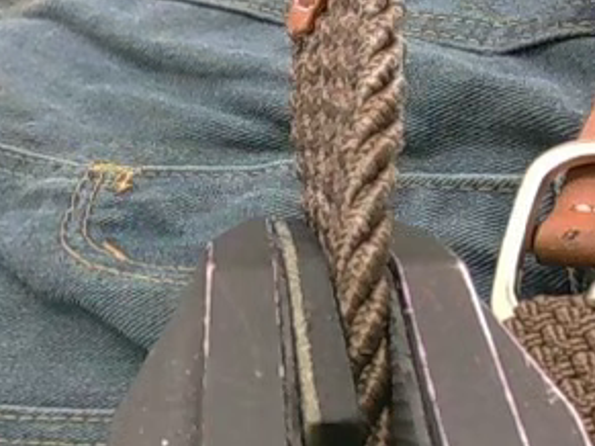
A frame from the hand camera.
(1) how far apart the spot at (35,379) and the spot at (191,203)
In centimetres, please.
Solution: 6.2 cm.
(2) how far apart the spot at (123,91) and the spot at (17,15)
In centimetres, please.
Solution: 8.8 cm.
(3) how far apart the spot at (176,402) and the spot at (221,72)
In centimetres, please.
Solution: 20.3 cm.
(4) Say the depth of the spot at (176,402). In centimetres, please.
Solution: 6.3 cm.
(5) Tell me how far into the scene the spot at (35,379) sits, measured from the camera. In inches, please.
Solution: 8.1 in.
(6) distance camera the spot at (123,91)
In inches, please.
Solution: 10.7 in.
